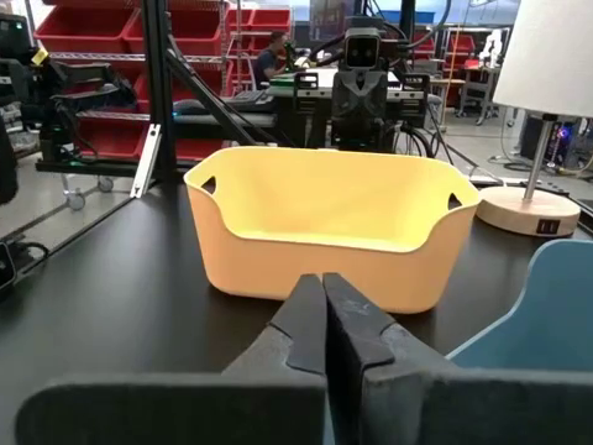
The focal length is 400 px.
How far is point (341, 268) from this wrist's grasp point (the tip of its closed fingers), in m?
0.26

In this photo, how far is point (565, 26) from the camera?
0.52 metres

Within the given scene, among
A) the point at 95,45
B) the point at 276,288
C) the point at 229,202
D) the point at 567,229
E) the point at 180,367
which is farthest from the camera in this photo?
the point at 95,45

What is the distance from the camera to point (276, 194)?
0.52m

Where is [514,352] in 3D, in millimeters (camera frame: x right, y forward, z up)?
(147, 277, -88)

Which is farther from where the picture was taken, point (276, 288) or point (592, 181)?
point (592, 181)

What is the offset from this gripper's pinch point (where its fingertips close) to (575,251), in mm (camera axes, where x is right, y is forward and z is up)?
(182, 168, 0)

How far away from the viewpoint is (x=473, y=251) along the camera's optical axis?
54.5 centimetres

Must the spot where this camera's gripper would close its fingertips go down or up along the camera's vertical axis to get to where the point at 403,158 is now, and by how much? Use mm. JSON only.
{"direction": "up", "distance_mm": 97}

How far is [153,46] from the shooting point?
66.7 centimetres

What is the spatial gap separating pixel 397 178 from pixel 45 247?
1.437ft

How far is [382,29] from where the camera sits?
1.829ft

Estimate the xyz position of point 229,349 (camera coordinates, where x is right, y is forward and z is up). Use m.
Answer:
(-0.059, 0.344, -0.110)

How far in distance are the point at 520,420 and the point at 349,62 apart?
565 millimetres

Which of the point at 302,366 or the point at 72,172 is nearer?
the point at 302,366

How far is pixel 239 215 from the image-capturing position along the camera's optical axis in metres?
0.51

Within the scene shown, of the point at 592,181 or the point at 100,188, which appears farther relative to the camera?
the point at 592,181

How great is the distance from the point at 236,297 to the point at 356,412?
35.5 cm

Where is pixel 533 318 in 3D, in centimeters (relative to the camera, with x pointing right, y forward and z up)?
(15.8, 27.5, -6.4)

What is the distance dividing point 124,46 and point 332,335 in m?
2.24

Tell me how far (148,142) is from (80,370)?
0.48 metres

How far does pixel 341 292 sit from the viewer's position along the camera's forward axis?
0.306ft

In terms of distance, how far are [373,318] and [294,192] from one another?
0.45m

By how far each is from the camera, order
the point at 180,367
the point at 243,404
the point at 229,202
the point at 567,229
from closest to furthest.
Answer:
the point at 243,404 → the point at 180,367 → the point at 229,202 → the point at 567,229

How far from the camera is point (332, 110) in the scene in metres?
0.54

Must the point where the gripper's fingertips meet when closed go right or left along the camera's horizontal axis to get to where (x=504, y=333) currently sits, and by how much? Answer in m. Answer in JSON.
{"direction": "right", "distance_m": 0.129}

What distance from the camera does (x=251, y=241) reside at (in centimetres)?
36.4
